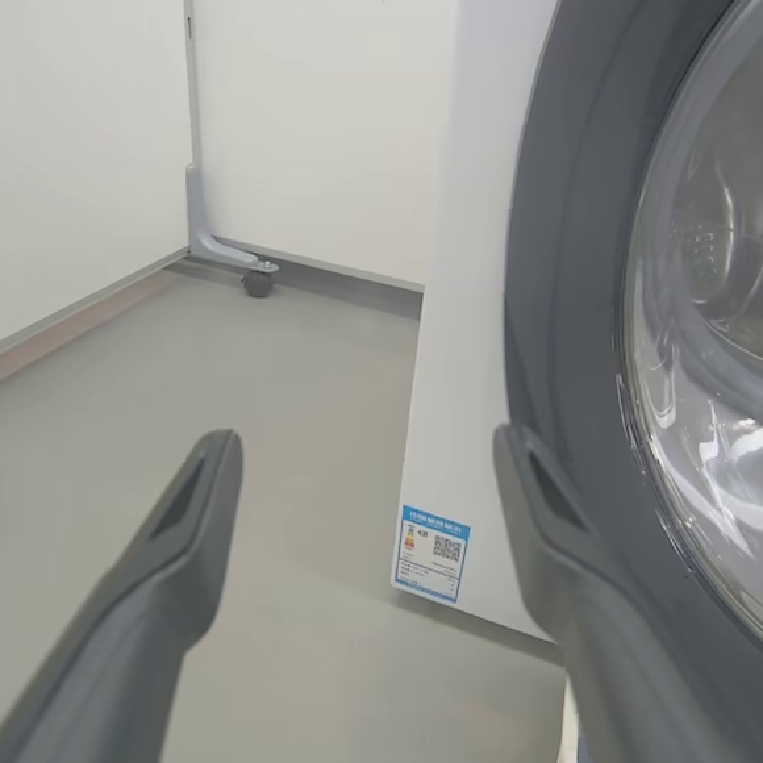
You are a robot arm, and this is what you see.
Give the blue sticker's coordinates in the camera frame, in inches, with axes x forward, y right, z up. (22.2, 2.9, -7.7)
